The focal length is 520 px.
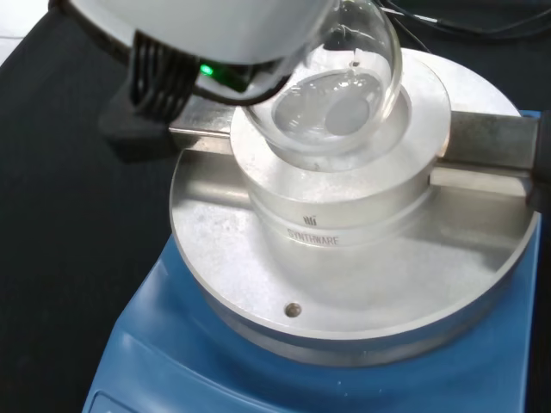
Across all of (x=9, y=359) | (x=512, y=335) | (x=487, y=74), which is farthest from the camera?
(x=487, y=74)

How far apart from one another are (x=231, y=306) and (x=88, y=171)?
0.755 ft

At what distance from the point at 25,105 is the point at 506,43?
0.368m

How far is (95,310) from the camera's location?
1.006 feet

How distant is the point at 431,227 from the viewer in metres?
0.187

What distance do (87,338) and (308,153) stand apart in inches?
7.59

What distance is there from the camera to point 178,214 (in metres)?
0.212

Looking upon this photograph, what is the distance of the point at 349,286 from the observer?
181 mm

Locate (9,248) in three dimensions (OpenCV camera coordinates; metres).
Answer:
(-0.173, 0.027, 0.344)

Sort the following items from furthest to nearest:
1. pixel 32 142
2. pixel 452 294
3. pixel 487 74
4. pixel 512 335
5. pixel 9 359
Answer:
1. pixel 32 142
2. pixel 487 74
3. pixel 9 359
4. pixel 512 335
5. pixel 452 294

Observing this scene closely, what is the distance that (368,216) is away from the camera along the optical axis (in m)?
0.178

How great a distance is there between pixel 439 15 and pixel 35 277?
0.335m

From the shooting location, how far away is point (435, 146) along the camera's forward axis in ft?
0.570

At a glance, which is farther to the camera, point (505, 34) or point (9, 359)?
point (505, 34)

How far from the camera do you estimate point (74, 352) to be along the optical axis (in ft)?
0.964

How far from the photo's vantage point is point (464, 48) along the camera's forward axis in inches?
14.67

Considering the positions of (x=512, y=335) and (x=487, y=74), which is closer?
(x=512, y=335)

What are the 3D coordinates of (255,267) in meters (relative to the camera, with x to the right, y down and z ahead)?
(-0.008, 0.022, 0.192)

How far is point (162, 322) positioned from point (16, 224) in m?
0.186

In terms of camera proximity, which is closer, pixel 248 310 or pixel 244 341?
pixel 248 310

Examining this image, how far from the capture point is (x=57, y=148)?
392 millimetres

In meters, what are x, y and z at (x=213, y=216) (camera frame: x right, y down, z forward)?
(-0.025, 0.004, 0.209)
